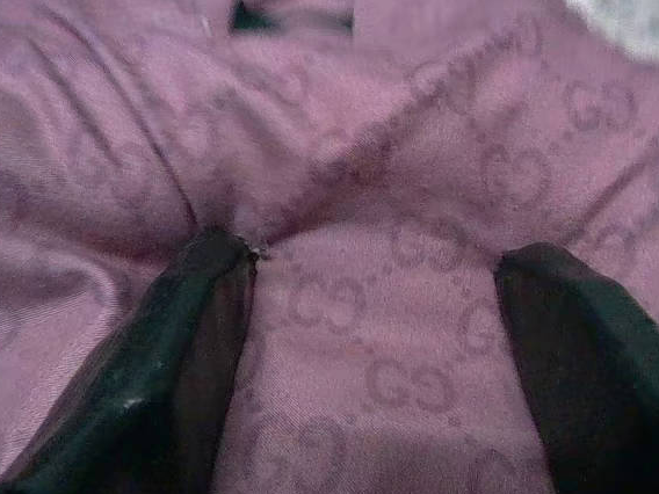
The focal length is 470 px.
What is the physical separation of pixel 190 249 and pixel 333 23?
70 millimetres

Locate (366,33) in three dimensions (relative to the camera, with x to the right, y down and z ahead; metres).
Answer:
(0.009, -0.052, 0.115)

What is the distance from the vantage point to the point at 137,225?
0.293 ft

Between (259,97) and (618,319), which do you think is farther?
(259,97)

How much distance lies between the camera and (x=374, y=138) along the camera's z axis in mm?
92

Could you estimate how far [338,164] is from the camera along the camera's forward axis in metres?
0.092

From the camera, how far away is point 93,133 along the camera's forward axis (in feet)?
0.291

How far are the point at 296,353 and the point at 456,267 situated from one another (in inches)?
1.47

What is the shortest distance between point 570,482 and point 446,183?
0.056 metres

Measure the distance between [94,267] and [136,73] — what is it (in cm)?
4.0

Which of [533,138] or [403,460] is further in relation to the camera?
[533,138]

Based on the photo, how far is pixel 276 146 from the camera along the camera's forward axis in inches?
3.60

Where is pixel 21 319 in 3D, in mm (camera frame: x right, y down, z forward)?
(-55, 13, 86)

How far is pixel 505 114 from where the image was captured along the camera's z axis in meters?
0.097

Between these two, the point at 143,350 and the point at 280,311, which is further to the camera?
the point at 280,311

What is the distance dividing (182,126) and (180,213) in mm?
17

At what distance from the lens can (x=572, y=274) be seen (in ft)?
0.251

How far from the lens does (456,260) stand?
0.099 m

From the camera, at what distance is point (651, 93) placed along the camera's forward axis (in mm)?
107

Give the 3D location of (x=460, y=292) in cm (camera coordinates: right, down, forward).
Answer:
(2.7, 0.9, 9.7)
